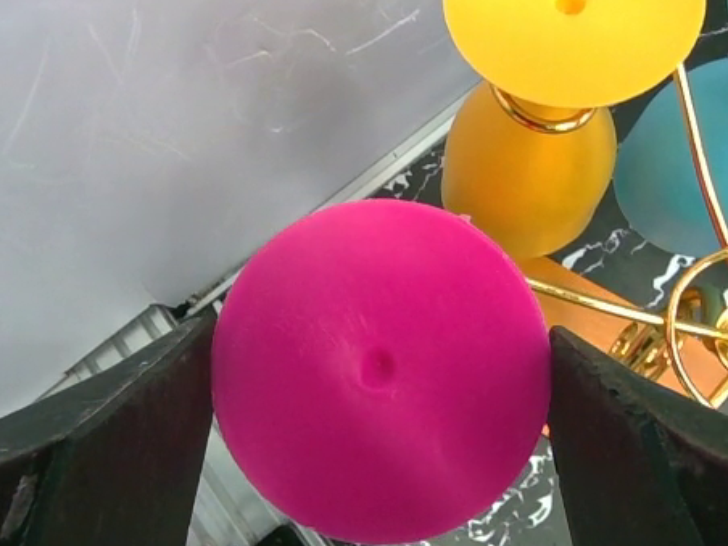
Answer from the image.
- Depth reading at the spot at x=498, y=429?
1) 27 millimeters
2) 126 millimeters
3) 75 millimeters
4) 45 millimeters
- 2
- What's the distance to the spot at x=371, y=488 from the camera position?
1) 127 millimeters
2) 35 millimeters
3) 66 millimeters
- 1
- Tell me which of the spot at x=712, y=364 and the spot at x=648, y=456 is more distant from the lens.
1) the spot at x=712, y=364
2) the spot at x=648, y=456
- 1
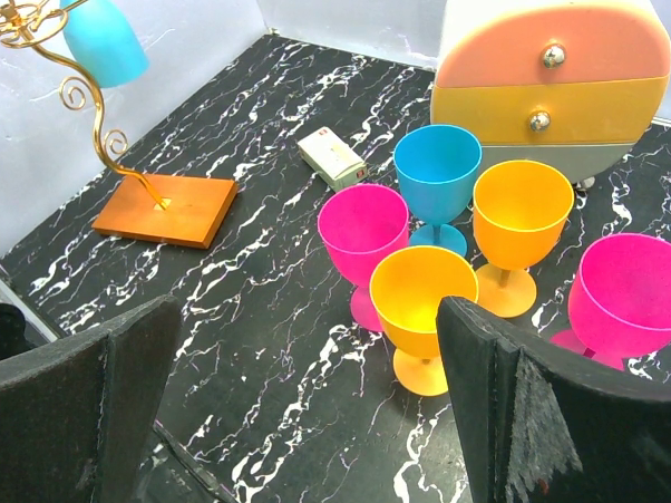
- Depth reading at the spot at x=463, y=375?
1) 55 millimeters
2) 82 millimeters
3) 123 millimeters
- 3
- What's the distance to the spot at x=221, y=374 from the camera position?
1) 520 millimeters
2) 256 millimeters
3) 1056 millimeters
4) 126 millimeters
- 1
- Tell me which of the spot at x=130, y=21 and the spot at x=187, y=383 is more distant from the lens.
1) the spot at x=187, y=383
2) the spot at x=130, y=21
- 2
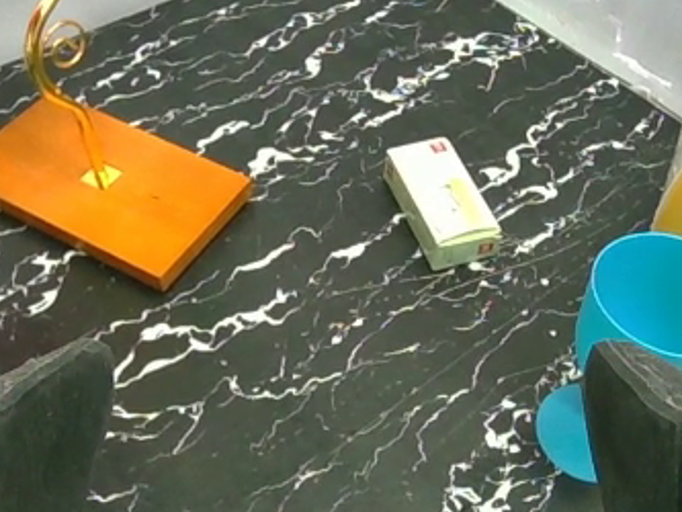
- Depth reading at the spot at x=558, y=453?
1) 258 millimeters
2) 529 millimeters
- 2
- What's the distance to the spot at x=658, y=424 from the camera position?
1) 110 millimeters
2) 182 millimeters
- 1
